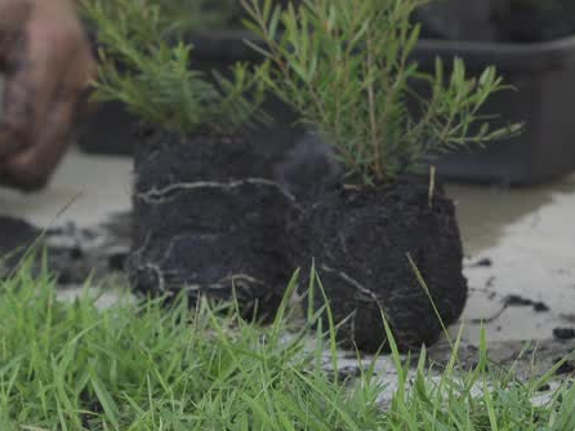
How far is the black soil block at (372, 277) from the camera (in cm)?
79.2
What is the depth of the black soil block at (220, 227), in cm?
84.6
